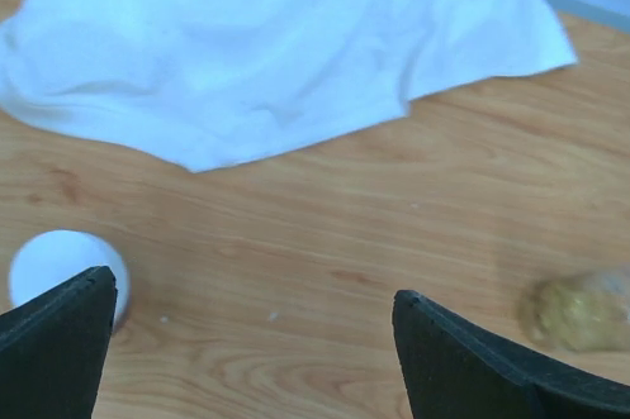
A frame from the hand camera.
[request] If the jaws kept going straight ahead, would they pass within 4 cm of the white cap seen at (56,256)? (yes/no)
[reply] no
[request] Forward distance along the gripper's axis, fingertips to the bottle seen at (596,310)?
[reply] Estimated 6.9 cm.
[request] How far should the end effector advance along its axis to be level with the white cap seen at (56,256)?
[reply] I'd say 3.7 cm.
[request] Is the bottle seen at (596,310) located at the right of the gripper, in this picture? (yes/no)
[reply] yes
